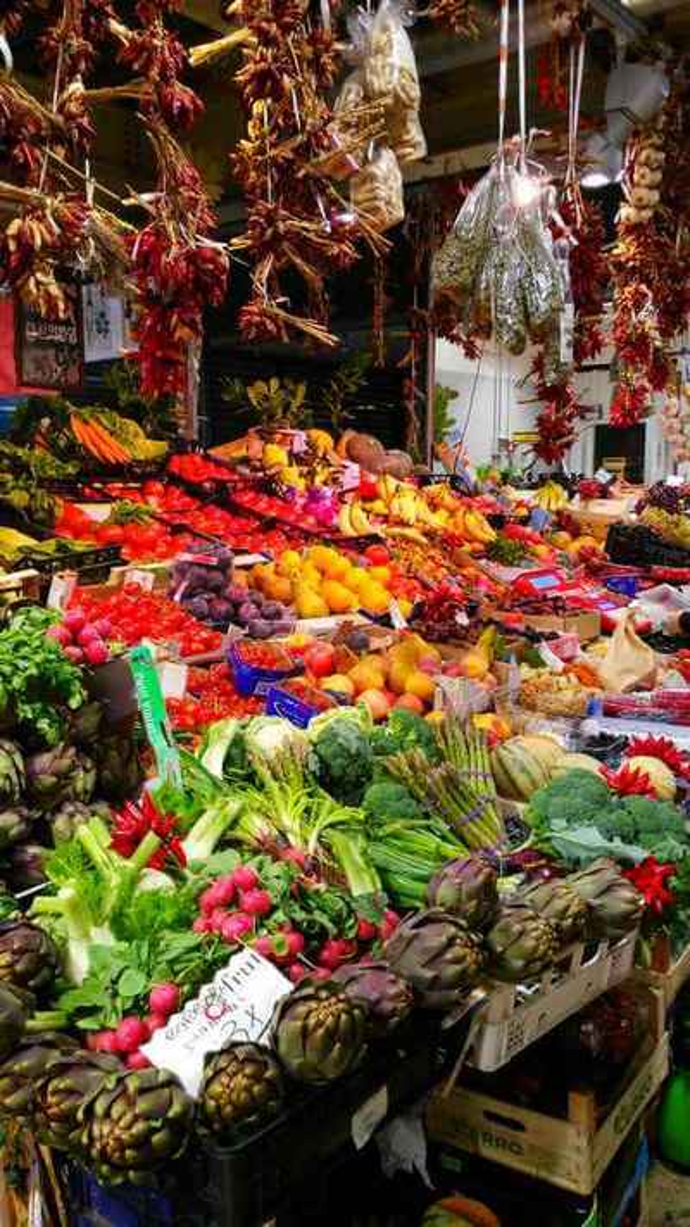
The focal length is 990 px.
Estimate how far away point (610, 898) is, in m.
2.121
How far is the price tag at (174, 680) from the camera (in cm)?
323.4
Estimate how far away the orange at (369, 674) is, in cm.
387.7
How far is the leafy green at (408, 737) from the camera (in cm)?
291.5
